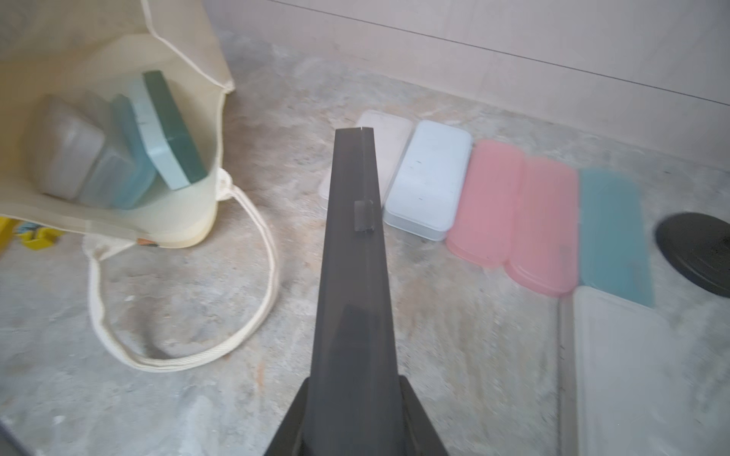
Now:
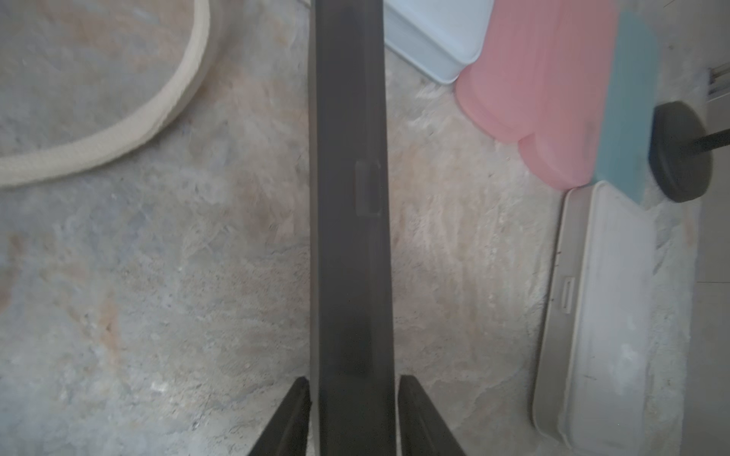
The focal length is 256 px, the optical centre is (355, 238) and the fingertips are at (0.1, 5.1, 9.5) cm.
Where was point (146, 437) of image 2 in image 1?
[267, 438]
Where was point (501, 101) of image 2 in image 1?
[477, 244]
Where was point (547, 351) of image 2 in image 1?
[566, 439]
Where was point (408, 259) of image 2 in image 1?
[419, 348]
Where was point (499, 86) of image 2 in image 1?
[474, 236]
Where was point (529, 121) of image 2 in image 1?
[503, 253]
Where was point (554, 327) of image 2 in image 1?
[568, 414]
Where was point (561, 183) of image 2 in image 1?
[549, 291]
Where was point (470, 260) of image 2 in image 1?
[471, 351]
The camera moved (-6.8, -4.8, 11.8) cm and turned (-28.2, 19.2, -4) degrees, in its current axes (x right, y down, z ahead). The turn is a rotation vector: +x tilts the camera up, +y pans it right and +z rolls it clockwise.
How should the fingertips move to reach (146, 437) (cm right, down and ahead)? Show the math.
Match in image 1: (267, 438)
Lens distortion: small
With the camera's turn undone = (267, 438) rotated by (28.2, -19.2, 4) degrees = (178, 290)
Shift in y = 290 − 437 = -147 px
Pixels from centre = 290 − 238 = 52 px
Depth = (focal length × move down − pixels from centre × move ahead) ÷ shift = (256 × (-4.8) − 52 × 11.8) ÷ (-147) = (-1228.8 − 613.6) ÷ (-147) = -1842.4 ÷ (-147) = 12.5 cm
Right of the camera ≈ -10.2 cm
Down from the camera ≈ 9.1 cm
From the fingertips = (right, down, depth) − fingertips = (-10.2, 9.1, 12.5) − (0.1, 5.1, 9.5) = (-10.3, 4.0, 3.0) cm
Between the fingers? no
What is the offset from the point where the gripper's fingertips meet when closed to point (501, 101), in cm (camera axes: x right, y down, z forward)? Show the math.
Match in image 1: (477, 244)
Lens distortion: small
With the camera's turn undone = (477, 244) rotated by (28.2, -19.2, 4) degrees = (393, 120)
Shift in x = 393 − 501 = -108 px
Pixels from centre = 393 − 355 = 38 px
Depth = (focal length × move right − pixels from centre × move ahead) ÷ shift = (256 × (-6.8) − 38 × 11.8) ÷ (-108) = (-1740.8 − 448.4) ÷ (-108) = -2189.2 ÷ (-108) = 20.3 cm
Right of the camera ≈ 11.7 cm
Down from the camera ≈ -10.2 cm
From the fingertips = (right, down, depth) − fingertips = (11.7, -10.2, 20.3) − (0.1, 5.1, 9.5) = (11.6, -15.3, 10.8) cm
Between the fingers? no
